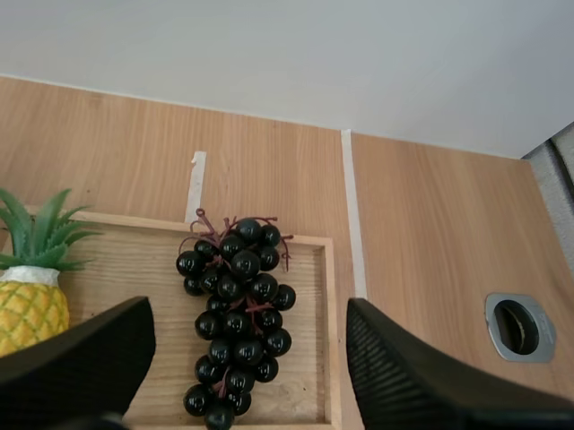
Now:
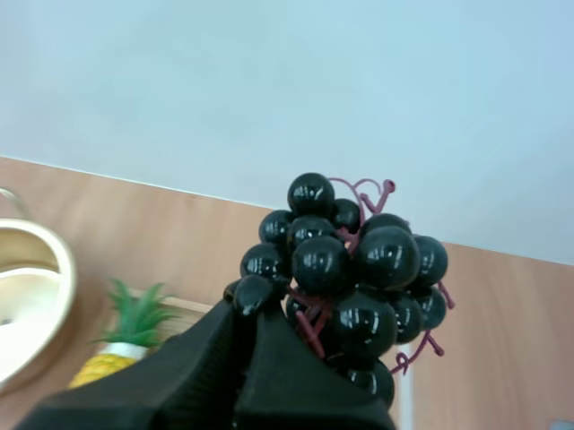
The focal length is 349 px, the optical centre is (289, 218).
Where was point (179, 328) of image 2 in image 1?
[102, 247]
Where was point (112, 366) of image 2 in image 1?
[12, 295]
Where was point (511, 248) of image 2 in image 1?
[451, 142]
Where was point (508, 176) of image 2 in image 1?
[460, 51]
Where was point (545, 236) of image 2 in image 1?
[484, 126]
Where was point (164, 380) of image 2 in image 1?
on the gripper
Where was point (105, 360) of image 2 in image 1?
[0, 289]
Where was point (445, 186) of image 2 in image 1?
[394, 68]
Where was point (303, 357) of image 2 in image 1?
on the gripper
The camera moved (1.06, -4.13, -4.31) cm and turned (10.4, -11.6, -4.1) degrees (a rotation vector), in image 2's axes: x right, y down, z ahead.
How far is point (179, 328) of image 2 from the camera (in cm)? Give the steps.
In image 1: (102, 247)
Lens distortion: small
With the camera's turn undone = (102, 247) rotated by (-10.4, 11.6, 4.1) degrees = (178, 297)
Parallax in y = 297 - 328 = -31 px
Pixels from centre = 297 - 218 = 79 px
Depth = (focal length * move down - pixels from centre * move ahead) / parallax = (349 * (-4.13) - 79 * (-4.31)) / (-31) = (-1441.37 - (-340.49)) / (-31) = -1100.88 / (-31) = 35.5 cm
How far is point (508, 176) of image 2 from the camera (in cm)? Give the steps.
In image 1: (460, 51)
Lens distortion: small
With the camera's turn undone = (460, 51) rotated by (-10.4, 11.6, 4.1) degrees = (553, 123)
Parallax in y = 123 - 176 = -53 px
Pixels from centre = 123 - 218 = -95 px
Depth = (focal length * move down - pixels from centre * move ahead) / parallax = (349 * (-4.13) - (-95) * (-4.31)) / (-53) = (-1441.37 - 409.45) / (-53) = -1850.82 / (-53) = 34.9 cm
